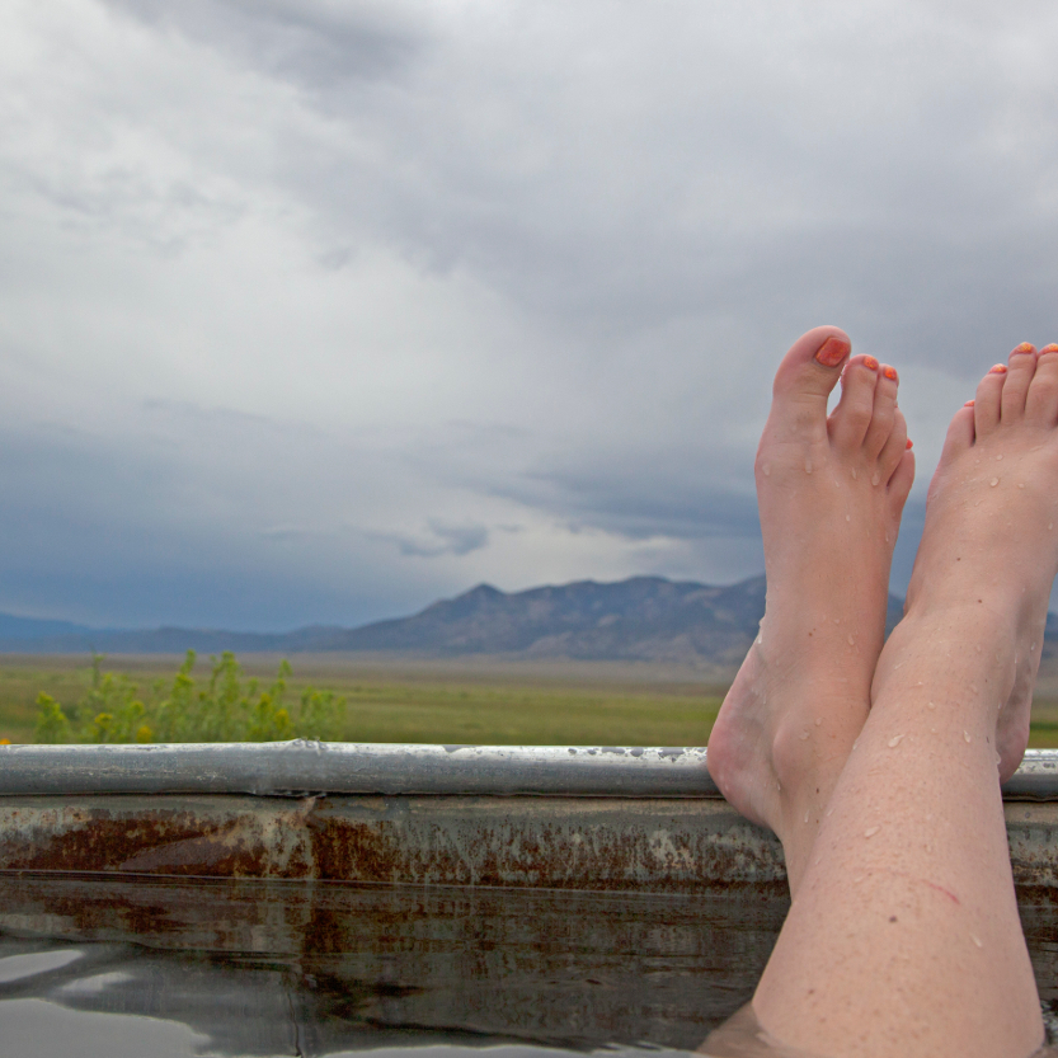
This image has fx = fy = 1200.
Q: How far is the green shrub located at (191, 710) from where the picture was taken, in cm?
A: approximately 330.1 cm
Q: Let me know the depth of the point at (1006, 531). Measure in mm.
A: approximately 1536 mm
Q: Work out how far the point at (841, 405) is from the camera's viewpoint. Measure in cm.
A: approximately 178.4 cm
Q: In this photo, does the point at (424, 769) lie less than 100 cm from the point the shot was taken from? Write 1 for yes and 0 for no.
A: 0
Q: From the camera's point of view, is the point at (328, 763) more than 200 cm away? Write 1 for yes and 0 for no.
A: 0
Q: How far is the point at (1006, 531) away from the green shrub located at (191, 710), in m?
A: approximately 2.367 m
